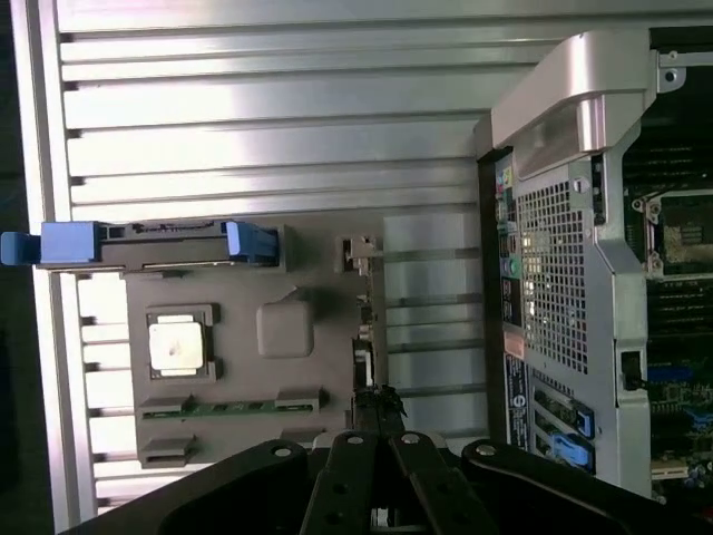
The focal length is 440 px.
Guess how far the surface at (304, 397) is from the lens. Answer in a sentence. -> I'd say 35.8 centimeters.
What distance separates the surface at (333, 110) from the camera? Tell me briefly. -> 37.4 centimeters or so.
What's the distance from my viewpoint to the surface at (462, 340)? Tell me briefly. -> 38.3 centimeters from the camera.
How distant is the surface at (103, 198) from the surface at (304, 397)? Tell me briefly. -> approx 24.1 centimeters
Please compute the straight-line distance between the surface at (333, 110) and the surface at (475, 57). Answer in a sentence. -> It comes to 13.0 centimeters.
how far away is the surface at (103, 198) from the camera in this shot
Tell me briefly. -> 37.4 centimeters, roughly.
